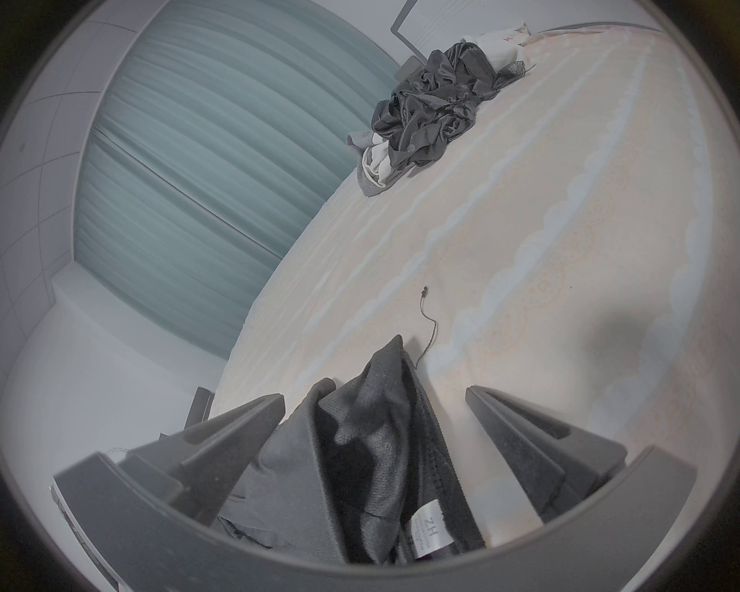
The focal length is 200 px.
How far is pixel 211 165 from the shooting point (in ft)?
3.39

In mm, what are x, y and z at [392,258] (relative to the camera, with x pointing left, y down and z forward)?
(-23, -38, 195)

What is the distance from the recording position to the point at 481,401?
0.226ft

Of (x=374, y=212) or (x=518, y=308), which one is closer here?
(x=518, y=308)

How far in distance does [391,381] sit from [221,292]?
208.0 centimetres

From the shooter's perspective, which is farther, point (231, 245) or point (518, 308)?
point (231, 245)

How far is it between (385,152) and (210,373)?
272.1cm

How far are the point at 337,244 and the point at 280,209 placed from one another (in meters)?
1.28

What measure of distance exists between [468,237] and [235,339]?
8.135ft

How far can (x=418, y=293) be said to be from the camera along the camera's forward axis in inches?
5.61

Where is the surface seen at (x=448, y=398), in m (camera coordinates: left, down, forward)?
(-0.039, 0.050, 0.088)

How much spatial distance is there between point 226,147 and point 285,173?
485 mm

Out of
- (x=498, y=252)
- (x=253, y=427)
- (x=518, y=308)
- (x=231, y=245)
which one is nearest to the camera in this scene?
(x=253, y=427)

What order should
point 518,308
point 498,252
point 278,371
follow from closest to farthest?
point 518,308 → point 498,252 → point 278,371

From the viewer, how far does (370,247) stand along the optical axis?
0.25 meters

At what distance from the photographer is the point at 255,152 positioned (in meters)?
1.08

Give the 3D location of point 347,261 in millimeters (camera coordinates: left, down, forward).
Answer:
(31, -51, 284)

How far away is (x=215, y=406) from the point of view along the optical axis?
0.66m

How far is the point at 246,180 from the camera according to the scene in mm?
1173

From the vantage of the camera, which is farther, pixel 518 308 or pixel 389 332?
pixel 389 332

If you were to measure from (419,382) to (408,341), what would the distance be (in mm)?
32

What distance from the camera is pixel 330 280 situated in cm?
29.8

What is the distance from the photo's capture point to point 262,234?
1.43 meters
